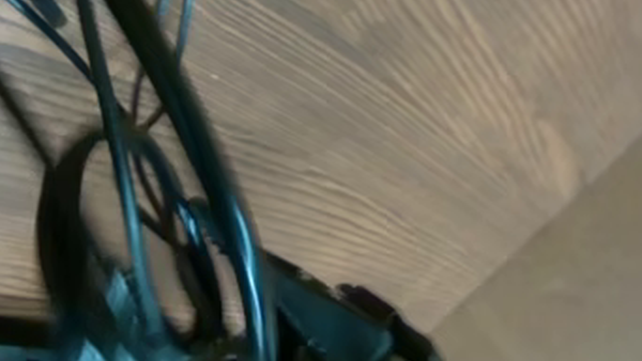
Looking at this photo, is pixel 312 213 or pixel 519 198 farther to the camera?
pixel 519 198

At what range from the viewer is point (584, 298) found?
81.5cm

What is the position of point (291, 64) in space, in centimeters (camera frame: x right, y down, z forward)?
(-2.0, -7.6, 40.1)

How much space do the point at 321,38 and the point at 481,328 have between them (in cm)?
60.2

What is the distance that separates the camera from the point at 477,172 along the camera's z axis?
64.9cm

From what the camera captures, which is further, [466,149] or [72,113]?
[466,149]

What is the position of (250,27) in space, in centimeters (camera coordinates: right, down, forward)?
(-4.2, -9.1, 36.1)

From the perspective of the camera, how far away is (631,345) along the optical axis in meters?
0.773

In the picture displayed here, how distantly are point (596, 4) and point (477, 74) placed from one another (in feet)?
0.426

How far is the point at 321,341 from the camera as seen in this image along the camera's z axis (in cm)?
20.2

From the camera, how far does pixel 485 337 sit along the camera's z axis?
87.0 centimetres

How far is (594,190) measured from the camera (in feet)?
2.764

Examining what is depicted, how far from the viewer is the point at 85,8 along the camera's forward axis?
28.9cm

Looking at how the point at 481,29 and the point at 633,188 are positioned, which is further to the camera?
the point at 633,188

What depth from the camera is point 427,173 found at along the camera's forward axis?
59.4cm

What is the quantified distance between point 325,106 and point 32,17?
21.9 cm

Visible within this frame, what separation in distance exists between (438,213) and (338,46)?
11.82 inches
